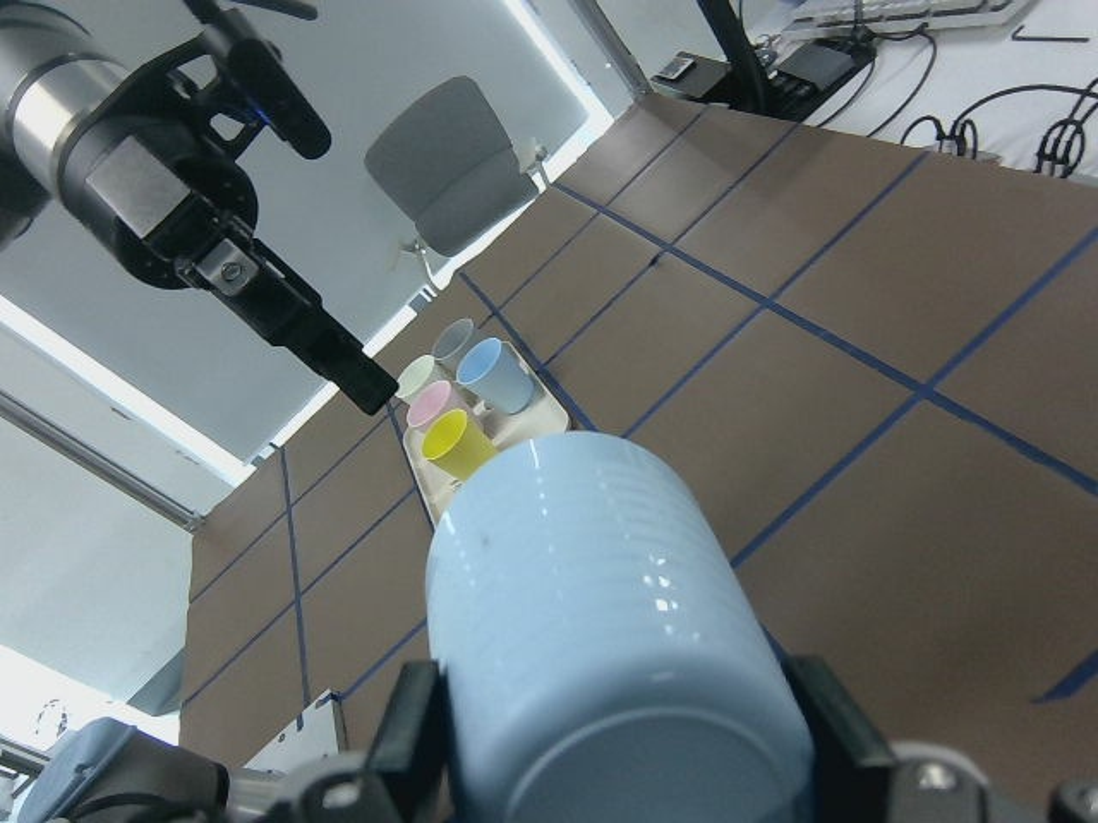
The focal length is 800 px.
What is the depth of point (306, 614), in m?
1.092
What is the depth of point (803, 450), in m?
0.723
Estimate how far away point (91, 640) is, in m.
2.834
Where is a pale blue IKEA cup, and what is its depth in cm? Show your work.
Pixel: (489, 369)
Opposite edges: (469, 351), (525, 407)
Apparent span = √((525 - 469)² + (407 - 351)²) = 79 px
Physical span ≈ 10.9 cm
Distance = focal length × physical span / apparent span = 800 × 10.9 / 79 = 110.4 cm
